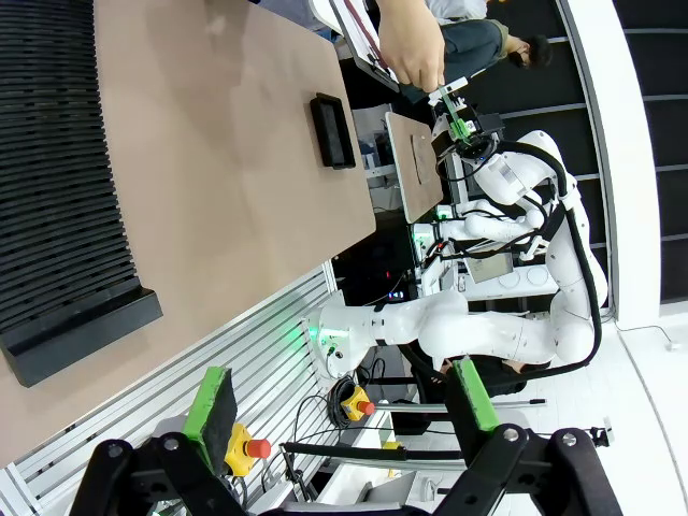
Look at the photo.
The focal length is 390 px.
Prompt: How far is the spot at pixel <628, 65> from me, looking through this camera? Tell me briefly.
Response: It's roughly 309 cm from the lens.

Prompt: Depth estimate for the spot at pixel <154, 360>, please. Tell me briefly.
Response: It's about 42 cm away.

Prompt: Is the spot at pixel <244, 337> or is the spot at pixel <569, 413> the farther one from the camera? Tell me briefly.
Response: Probably the spot at pixel <569, 413>.

